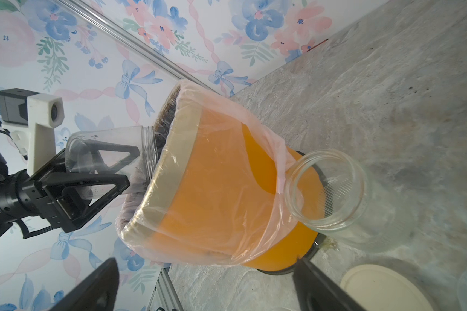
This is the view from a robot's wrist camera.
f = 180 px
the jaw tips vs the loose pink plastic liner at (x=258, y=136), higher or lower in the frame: lower
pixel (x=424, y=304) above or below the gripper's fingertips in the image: below
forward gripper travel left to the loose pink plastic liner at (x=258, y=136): 0.16m
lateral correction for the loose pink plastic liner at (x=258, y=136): right
